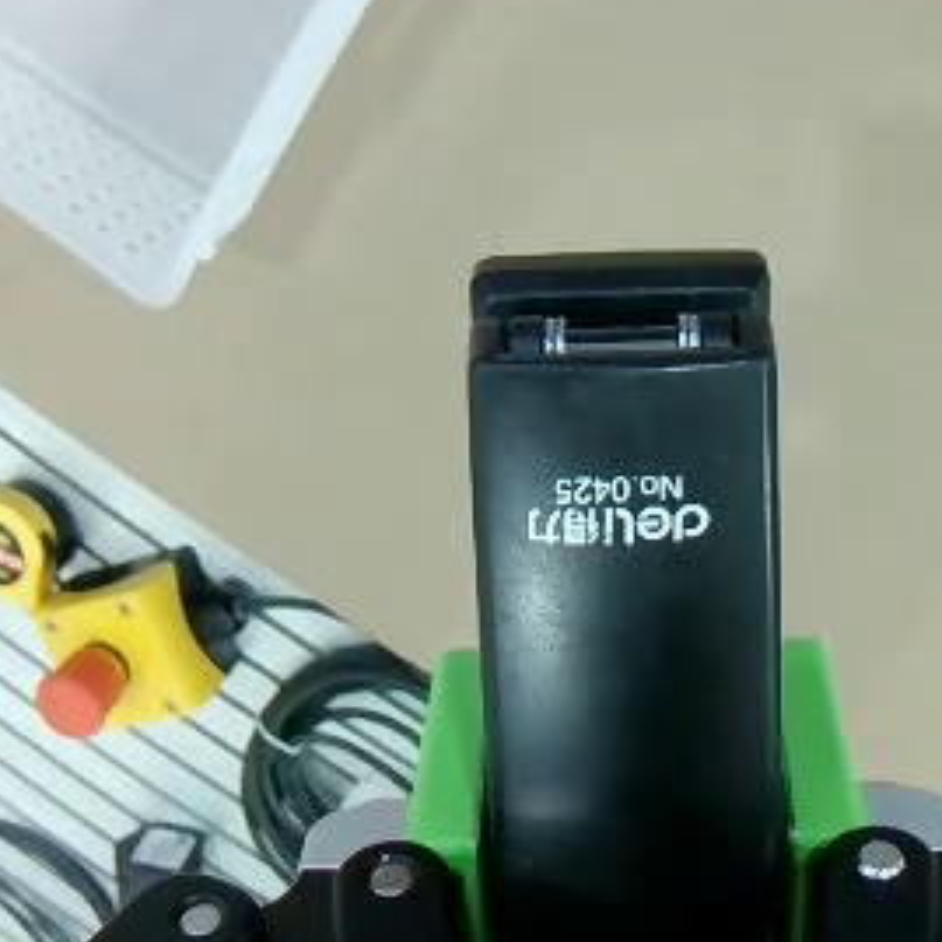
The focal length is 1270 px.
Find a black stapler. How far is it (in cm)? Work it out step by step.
Position in the image: (618, 621)
Endpoints: (485, 699), (783, 693)
Span in pixels = sqrt((783 - 485)^2 + (699 - 693)^2) = 298 px
Actual span ≈ 2.6 cm
Depth = focal length * actual span / span in pixels = 1270 * 2.6 / 298 = 11.1 cm
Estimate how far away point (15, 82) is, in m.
0.418
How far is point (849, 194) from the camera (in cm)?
41.5
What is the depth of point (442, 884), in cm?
10.4
